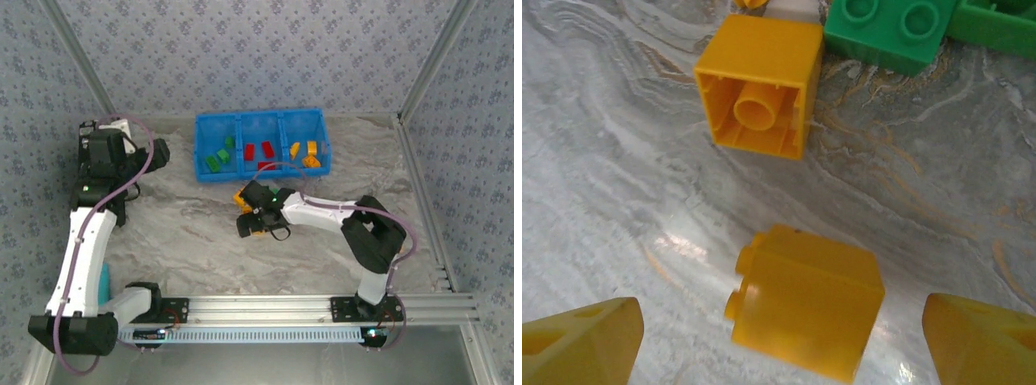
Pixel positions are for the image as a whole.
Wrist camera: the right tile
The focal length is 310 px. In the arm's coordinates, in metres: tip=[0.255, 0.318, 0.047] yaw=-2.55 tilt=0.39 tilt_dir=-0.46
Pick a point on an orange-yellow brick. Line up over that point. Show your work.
Orange-yellow brick: pixel (803, 308)
Spot straight below the gripper: (783, 311)
Gap right in the picture ≈ 0.007 m
Gap up in the picture ≈ 0.004 m
Picture right, in the arm's axes = (cos(yaw), sin(yaw)) = (cos(-2.55), sin(-2.55)) = (-0.830, -0.558)
Picture up, in the arm's axes = (-sin(yaw), cos(yaw)) = (0.558, -0.830)
Move = gap right × picture right + gap up × picture up = 0.007 × (-0.830, -0.558) + 0.004 × (0.558, -0.830) = (-0.004, -0.007) m
Goal = tip + move = (0.255, 0.318) + (-0.004, -0.007) = (0.251, 0.311) m
Distance to move = √((-0.004)² + (-0.007)²) = 0.008 m
Lined up to begin with (within 0.02 m)? 0.008 < 0.02, so yes
